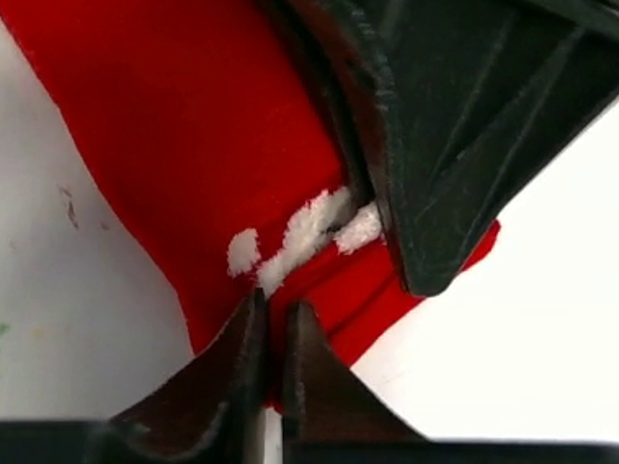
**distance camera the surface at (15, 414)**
13 cm

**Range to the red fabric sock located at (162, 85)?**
14 cm

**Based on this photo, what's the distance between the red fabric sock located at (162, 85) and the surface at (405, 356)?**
10 cm

